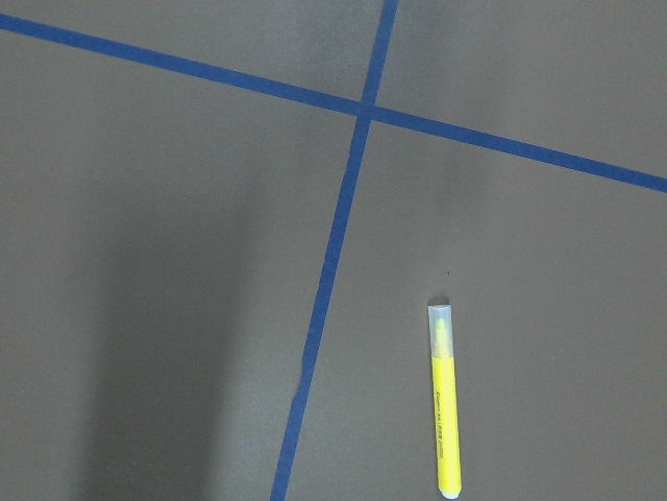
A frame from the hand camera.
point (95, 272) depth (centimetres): 32.7
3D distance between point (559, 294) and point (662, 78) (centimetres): 17.8
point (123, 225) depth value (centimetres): 32.8
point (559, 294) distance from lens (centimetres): 35.2
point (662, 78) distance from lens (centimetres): 35.5
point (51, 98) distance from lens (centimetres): 32.4
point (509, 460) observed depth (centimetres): 35.1
